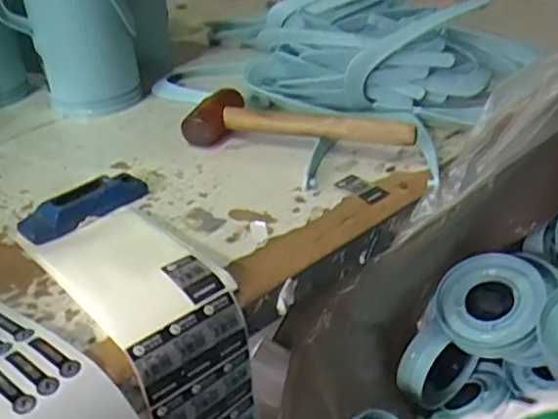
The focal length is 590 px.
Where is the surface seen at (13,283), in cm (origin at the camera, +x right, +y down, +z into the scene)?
(-24.3, 6.7, 53.8)

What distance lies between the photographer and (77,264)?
0.536 m

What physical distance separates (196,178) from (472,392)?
51.7 cm

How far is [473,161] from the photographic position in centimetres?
63.9

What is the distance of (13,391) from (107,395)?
0.066 meters

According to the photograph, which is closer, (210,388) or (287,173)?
(210,388)

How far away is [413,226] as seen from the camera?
25.34 inches

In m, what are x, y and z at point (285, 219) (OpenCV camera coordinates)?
(0.007, 0.011, 0.612)

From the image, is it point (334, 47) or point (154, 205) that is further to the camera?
point (334, 47)

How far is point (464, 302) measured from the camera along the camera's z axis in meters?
0.772

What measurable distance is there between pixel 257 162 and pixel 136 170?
0.485 ft

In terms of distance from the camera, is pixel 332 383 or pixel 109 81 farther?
pixel 109 81

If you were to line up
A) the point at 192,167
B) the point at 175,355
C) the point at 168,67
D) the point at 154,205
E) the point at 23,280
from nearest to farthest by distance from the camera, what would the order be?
the point at 175,355 < the point at 23,280 < the point at 154,205 < the point at 192,167 < the point at 168,67

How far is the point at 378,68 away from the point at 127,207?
0.395 m

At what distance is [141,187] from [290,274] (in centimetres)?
21.9

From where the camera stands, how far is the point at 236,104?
791 mm

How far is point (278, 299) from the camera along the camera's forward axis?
0.543 m

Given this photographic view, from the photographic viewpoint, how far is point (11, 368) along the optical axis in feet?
1.433

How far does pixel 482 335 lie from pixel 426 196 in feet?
0.730

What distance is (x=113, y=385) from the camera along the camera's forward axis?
1.438ft

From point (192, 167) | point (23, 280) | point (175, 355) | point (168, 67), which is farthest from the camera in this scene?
point (168, 67)

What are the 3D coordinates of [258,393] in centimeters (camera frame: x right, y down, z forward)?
(-4.2, 37.9, 121.6)

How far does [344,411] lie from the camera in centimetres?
70.9
